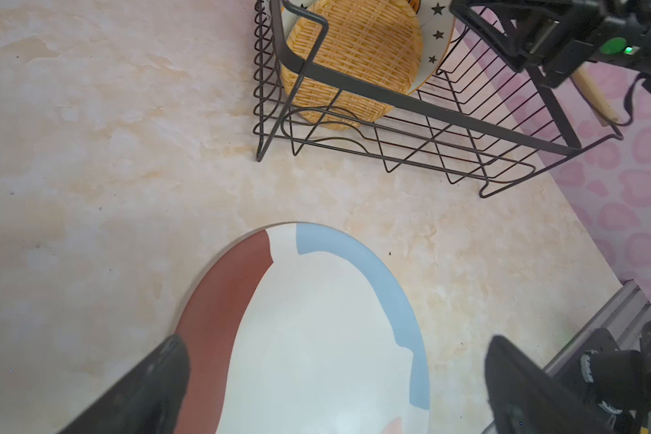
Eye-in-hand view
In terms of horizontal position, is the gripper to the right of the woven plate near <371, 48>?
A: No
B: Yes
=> A
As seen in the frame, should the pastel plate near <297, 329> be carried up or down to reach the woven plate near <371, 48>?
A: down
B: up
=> B
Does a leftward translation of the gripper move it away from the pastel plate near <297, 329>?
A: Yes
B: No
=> B
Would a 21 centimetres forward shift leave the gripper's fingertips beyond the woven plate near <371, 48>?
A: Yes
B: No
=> B
